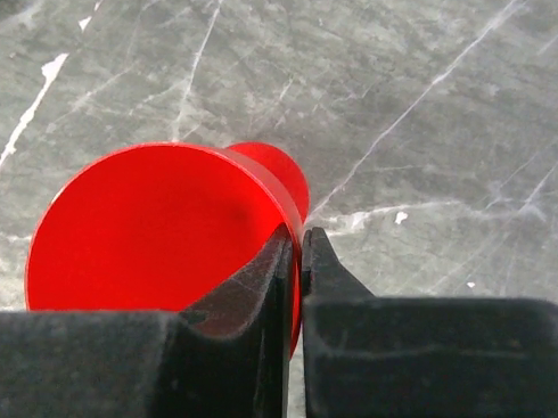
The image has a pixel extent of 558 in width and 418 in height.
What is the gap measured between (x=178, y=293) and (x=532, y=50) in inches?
12.34

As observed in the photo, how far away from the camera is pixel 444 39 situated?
0.317m

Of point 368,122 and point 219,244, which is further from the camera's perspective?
point 368,122

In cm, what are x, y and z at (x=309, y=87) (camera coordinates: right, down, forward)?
(2.2, -8.7, 31.5)

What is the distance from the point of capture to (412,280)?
33.0 centimetres

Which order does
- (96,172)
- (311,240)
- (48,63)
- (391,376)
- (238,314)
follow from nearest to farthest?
(391,376) < (238,314) < (311,240) < (96,172) < (48,63)

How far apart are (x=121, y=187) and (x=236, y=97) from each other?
174 millimetres

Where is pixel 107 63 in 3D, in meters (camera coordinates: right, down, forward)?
(-0.116, -0.099, 0.308)

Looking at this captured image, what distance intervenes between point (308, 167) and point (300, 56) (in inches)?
3.15

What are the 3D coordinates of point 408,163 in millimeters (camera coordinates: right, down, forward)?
(96, -34, 323)

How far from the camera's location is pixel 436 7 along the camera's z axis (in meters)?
0.315

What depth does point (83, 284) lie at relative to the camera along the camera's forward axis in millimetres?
154

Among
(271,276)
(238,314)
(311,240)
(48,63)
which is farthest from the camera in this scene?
(48,63)

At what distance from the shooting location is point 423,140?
0.322 m

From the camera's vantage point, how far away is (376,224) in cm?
32.6

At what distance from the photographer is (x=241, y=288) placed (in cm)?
9.2

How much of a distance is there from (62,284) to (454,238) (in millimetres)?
270

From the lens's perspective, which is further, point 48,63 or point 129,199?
point 48,63

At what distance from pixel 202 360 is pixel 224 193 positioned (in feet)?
0.473

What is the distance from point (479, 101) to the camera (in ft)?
1.056

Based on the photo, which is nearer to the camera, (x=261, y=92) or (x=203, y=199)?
(x=203, y=199)

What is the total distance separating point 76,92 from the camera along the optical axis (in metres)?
0.309

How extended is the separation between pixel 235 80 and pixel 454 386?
30.3 cm
